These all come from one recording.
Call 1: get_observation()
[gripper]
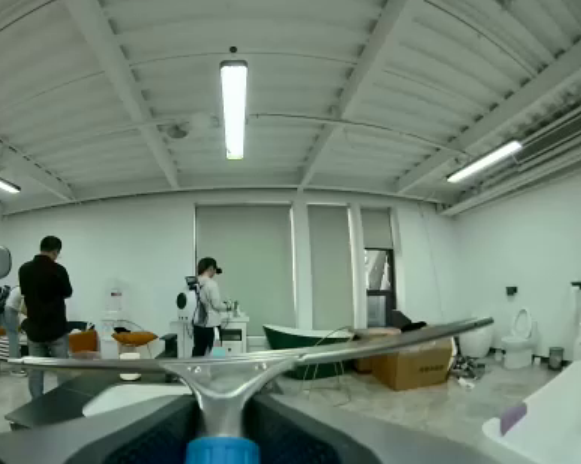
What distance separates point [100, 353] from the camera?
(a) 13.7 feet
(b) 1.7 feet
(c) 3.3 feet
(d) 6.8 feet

d

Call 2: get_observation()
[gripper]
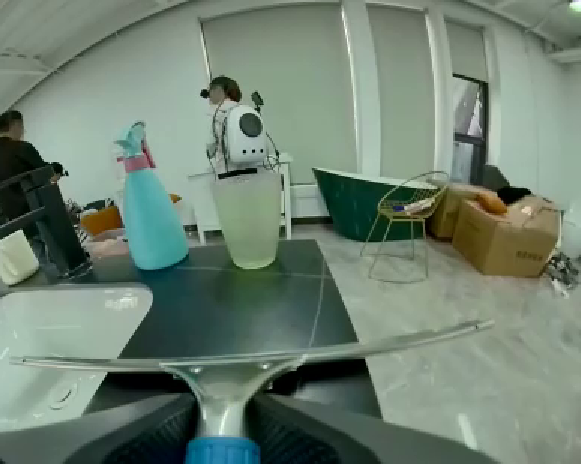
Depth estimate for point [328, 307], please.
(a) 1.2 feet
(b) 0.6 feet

b

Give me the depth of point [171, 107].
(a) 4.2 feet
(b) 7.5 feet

b

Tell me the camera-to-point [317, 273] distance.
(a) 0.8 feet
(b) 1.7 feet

a

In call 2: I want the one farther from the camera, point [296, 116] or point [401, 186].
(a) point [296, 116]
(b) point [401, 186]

a

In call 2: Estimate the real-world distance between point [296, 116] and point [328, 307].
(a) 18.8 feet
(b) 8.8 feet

b

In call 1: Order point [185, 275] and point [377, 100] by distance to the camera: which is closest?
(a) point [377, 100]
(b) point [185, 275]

a

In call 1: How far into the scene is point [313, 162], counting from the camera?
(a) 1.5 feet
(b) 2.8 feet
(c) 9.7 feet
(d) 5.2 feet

c

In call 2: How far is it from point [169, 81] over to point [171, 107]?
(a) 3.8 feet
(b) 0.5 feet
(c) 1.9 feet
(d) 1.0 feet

d

